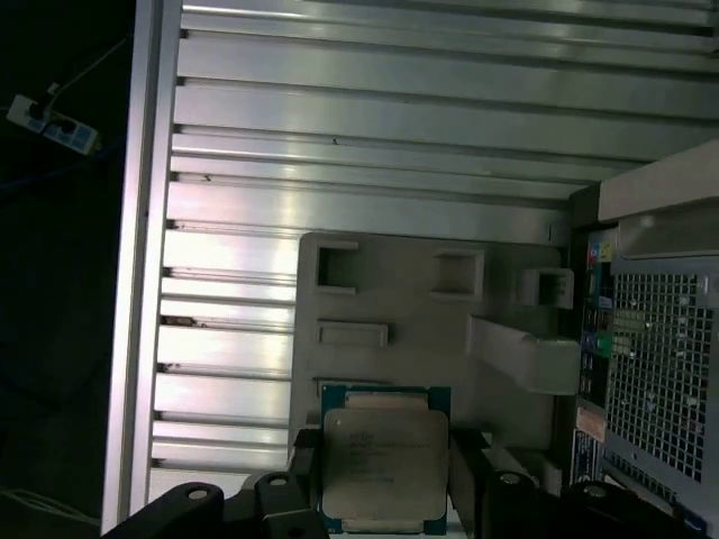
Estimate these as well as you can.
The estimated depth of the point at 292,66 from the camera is 36.2 cm.
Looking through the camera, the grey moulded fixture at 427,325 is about 36.0 cm away.
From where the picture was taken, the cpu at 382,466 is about 15.1 cm away.
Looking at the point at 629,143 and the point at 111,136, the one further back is the point at 111,136.
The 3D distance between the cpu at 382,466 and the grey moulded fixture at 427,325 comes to 21.6 cm.
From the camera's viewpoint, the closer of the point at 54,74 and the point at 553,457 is the point at 553,457.
